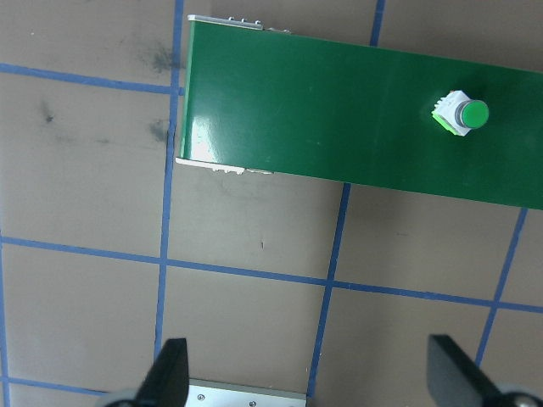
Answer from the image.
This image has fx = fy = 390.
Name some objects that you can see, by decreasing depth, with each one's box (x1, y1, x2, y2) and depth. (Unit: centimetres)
- green shelf board: [179, 21, 543, 209]; 43.5 cm
- white bottle with green cap: [432, 91, 489, 137]; 38.3 cm

